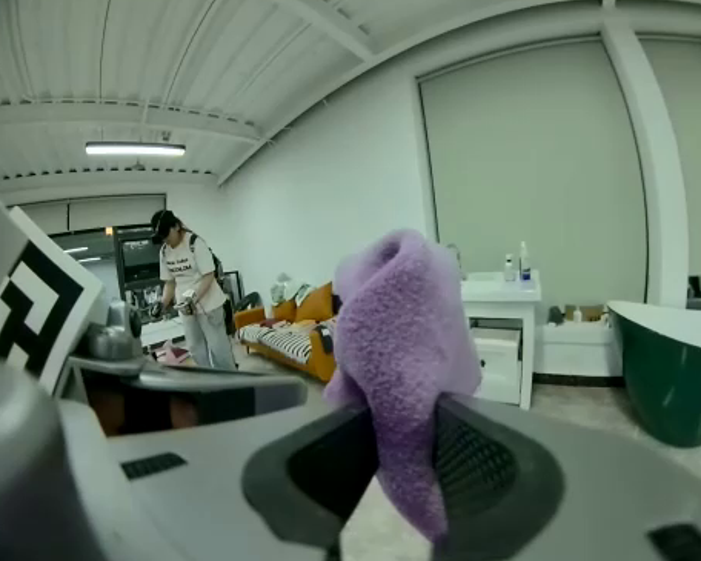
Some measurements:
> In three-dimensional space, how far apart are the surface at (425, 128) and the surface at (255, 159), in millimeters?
~2648mm.
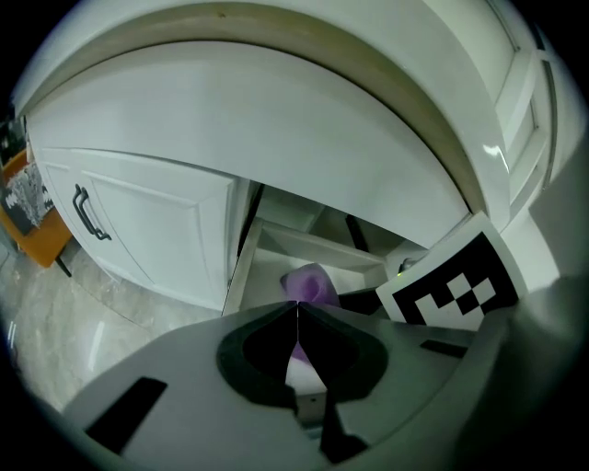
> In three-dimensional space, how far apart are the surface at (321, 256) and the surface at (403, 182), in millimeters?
~158mm.
